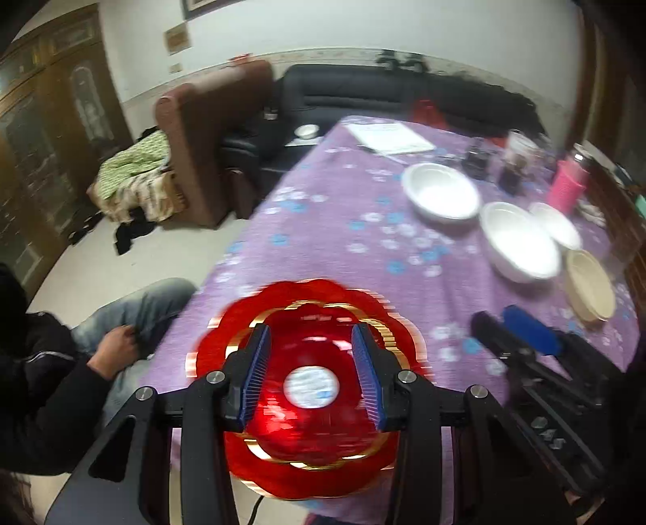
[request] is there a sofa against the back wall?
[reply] yes, there's a black sofa along the back wall.
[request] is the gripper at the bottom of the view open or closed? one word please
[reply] open
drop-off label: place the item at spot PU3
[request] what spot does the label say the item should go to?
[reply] the label says it should go to spot PU3.
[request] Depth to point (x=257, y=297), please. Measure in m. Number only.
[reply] 0.240
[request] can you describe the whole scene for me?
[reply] a gripper is held over a table with a purple patterned cloth, with shiny red gold-rimmed plates in front of it and several white bowls further back. a person in jeans and a dark top sits on the left, and a second black gripper is on the right. behind the table there's a black sofa, a brown armchair and a wooden door.
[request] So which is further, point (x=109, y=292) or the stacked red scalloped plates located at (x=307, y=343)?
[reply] point (x=109, y=292)
